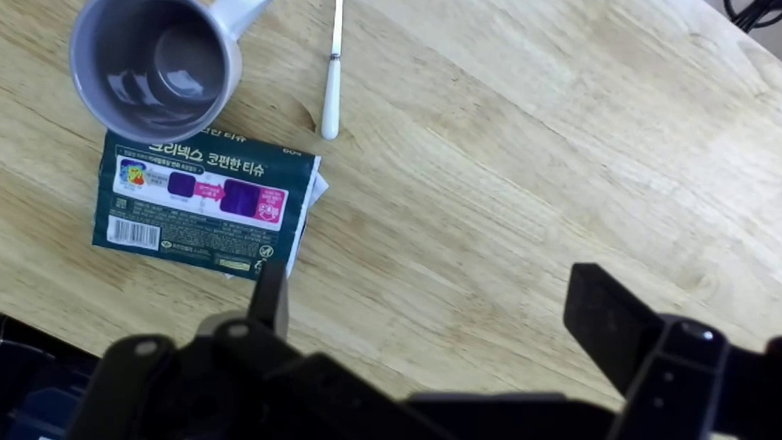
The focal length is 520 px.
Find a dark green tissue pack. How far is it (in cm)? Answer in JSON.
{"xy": [198, 203], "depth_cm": 39.9}
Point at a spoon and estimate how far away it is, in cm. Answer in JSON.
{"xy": [332, 96], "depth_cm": 40.5}
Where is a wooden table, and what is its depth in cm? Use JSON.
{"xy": [443, 139], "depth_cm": 42.5}
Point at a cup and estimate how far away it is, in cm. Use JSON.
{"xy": [153, 61], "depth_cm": 38.5}
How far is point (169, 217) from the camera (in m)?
0.402
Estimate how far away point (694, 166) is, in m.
0.441
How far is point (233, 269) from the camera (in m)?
0.424
